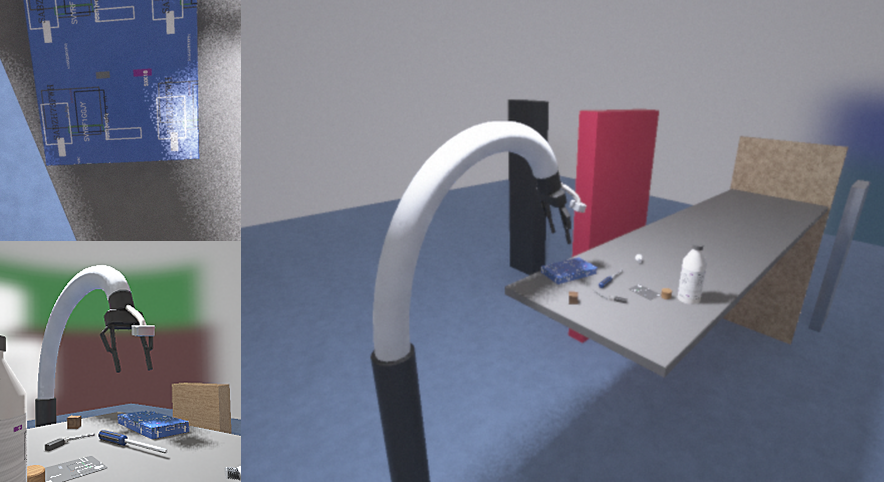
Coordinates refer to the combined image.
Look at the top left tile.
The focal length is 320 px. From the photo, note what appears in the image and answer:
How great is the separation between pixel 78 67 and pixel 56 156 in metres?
0.06

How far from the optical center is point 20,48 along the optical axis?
21.8 cm

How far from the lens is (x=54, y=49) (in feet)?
0.63

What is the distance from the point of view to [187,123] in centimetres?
20.0

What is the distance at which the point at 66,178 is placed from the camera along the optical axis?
0.793 feet

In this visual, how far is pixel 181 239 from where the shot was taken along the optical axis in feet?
0.82

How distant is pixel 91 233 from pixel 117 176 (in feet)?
0.17

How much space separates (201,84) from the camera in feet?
0.71

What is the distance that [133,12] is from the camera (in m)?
0.18

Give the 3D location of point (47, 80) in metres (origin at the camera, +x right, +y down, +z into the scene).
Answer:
(-0.045, -0.025, 0.199)

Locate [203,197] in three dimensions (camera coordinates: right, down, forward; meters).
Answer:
(0.061, 0.057, 0.239)

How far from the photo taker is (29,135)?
4.008ft

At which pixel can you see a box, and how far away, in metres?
[113, 51], 0.192 metres
